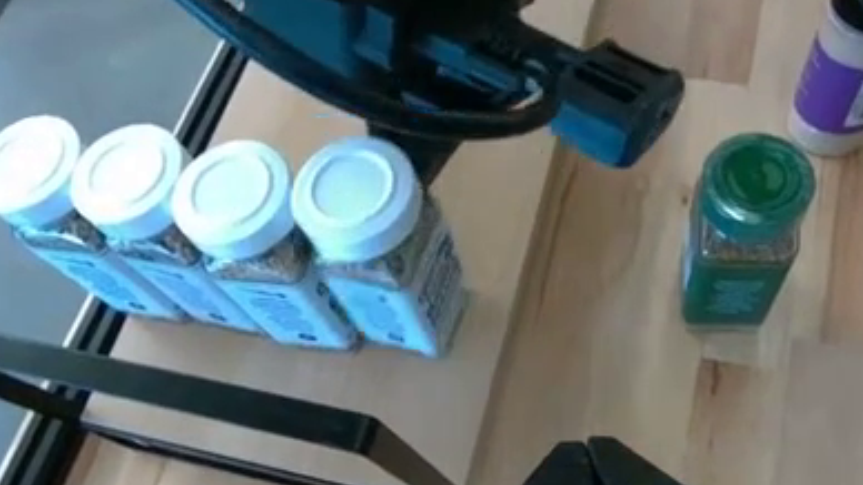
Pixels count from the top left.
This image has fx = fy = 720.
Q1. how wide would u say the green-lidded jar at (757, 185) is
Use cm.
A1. about 4.6cm

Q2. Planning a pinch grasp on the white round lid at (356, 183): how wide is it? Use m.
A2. about 0.043m

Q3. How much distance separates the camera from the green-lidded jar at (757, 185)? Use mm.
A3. about 285mm

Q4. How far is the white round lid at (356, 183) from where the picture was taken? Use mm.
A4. about 252mm

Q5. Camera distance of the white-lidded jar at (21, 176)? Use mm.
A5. about 274mm

